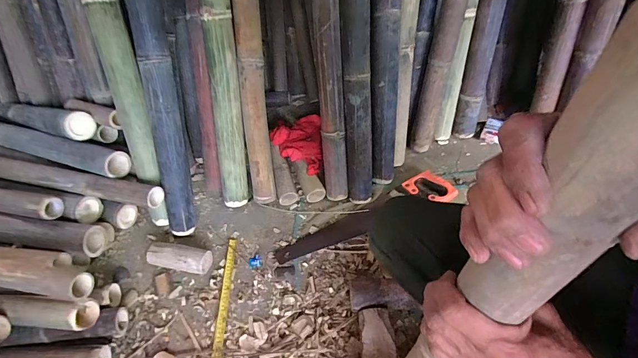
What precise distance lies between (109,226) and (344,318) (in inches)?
25.82

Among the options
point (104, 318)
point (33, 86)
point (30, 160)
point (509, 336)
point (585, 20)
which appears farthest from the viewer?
point (33, 86)

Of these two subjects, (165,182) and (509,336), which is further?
(165,182)

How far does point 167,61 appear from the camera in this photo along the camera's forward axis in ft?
2.446

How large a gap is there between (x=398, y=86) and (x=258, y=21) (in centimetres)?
37.6

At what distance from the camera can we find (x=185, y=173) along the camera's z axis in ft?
2.744

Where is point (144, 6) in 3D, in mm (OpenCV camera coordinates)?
(-363, -360, 699)

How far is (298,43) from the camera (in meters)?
1.170

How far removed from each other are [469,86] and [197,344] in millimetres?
965

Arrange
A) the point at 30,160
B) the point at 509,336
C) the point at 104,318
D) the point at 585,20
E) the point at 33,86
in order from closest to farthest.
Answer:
the point at 509,336
the point at 104,318
the point at 585,20
the point at 30,160
the point at 33,86

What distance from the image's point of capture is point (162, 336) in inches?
29.50

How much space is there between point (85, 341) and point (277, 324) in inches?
16.04

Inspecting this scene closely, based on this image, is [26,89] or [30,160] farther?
[26,89]

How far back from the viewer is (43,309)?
0.653 m

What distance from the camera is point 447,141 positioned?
1.060 meters

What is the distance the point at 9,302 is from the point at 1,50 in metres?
0.876

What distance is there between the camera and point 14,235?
78.2 cm

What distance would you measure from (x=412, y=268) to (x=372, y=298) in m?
0.310

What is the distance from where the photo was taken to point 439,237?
0.437 metres

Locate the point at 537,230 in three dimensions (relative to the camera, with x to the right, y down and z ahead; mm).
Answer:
(121, 28, 193)

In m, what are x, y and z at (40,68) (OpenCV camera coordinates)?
(-0.876, -0.348, 1.046)

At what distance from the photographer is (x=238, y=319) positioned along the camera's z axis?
76.5 centimetres

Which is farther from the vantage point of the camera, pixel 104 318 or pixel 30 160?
pixel 30 160
